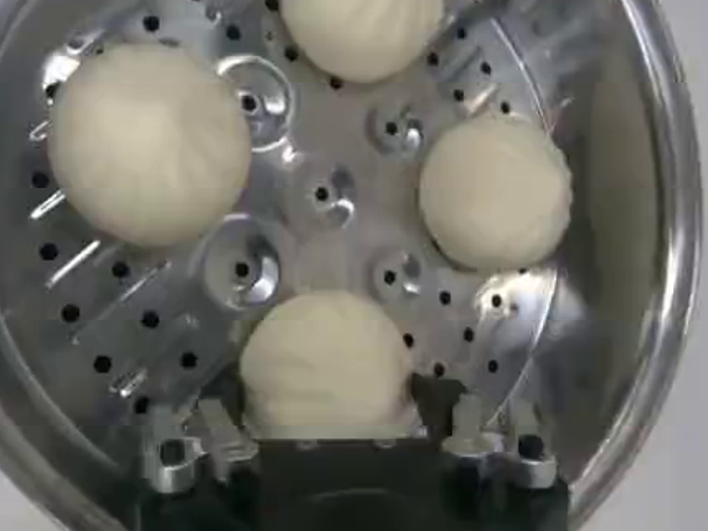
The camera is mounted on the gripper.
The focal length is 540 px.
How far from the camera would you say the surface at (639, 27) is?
0.245 m.
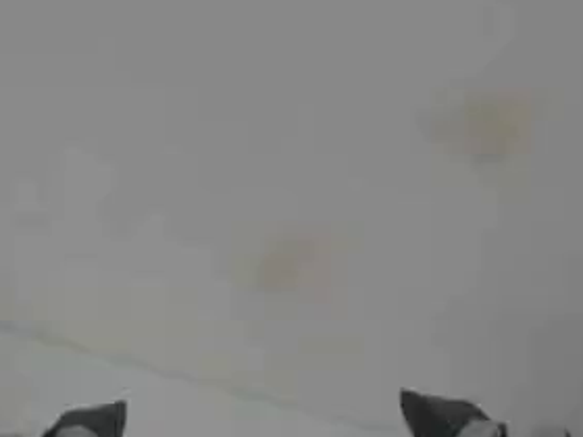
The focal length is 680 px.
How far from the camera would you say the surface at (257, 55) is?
0.643 m.
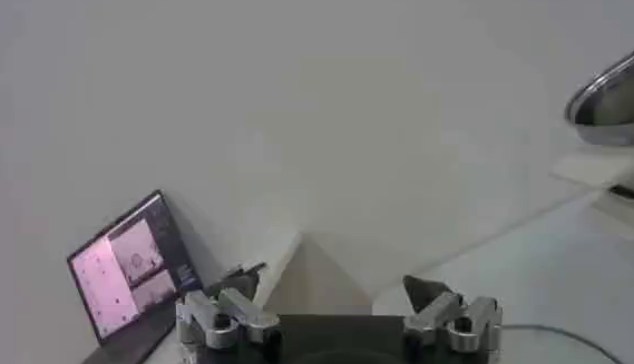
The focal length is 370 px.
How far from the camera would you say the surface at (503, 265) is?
0.608 m.
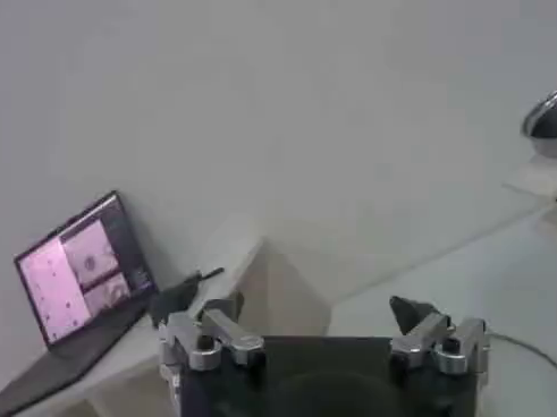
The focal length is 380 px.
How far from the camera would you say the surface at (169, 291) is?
0.631 m.
